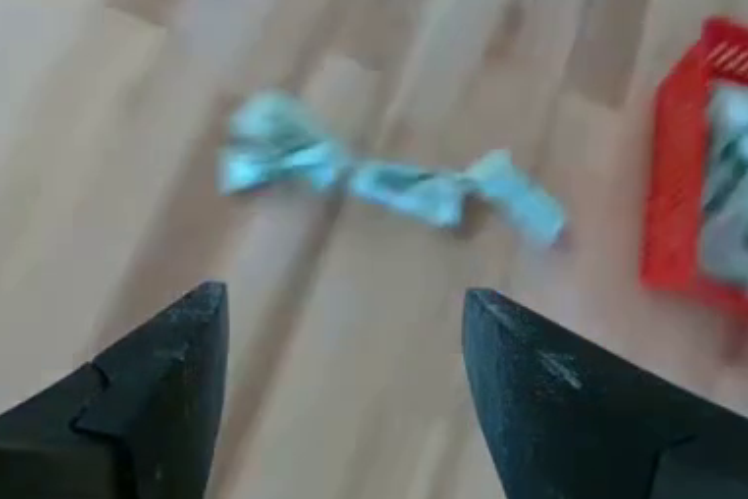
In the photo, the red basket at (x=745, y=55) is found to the right of the gripper.
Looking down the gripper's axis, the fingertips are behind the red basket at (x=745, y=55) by 10.2 inches.
